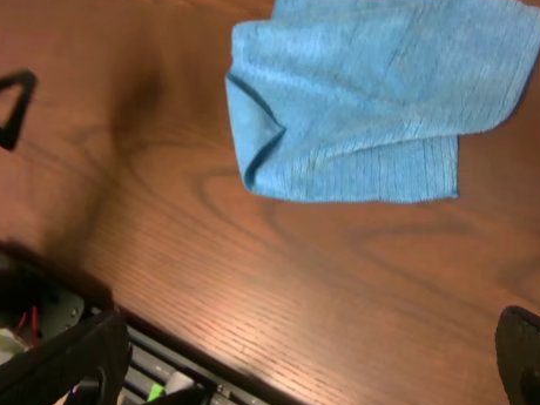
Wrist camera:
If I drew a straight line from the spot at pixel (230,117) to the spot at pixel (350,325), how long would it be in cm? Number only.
25.2
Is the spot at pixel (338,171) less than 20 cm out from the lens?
No
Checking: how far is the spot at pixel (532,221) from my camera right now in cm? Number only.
30.6
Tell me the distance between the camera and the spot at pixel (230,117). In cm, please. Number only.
42.9
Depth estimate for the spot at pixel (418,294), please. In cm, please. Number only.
32.8
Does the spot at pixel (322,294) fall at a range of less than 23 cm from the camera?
No
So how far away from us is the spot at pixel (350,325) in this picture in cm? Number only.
34.5
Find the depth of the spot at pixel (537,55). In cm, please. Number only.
33.5
